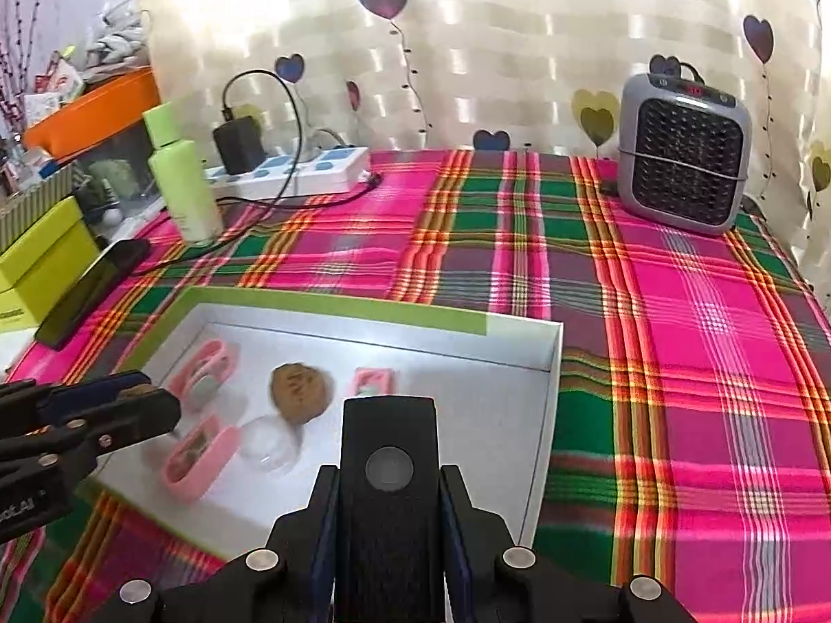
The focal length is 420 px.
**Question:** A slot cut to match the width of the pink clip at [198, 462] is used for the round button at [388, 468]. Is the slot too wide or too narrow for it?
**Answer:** Too wide

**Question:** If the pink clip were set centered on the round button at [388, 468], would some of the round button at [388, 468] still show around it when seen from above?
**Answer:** No

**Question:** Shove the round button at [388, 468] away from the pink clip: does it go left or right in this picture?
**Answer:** Right

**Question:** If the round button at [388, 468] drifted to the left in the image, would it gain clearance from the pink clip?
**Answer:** No

